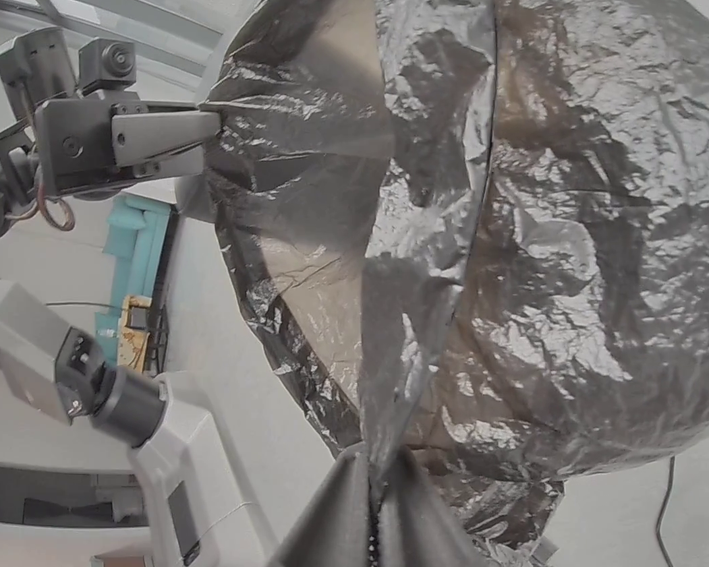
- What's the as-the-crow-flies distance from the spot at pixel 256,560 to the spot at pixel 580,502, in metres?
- About 0.40 m.
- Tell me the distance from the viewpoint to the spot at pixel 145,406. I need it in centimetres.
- I'd estimate 36 cm.
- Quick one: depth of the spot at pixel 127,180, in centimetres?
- I'd estimate 17 cm.
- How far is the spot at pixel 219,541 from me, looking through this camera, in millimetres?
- 250 mm from the camera.
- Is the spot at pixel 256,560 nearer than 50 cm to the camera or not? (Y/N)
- Y
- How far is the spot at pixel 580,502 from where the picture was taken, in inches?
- Close to 14 in.
